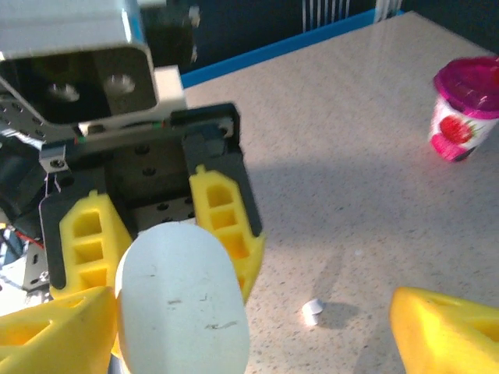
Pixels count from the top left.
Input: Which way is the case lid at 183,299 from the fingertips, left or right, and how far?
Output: Left by 0.8 inches.
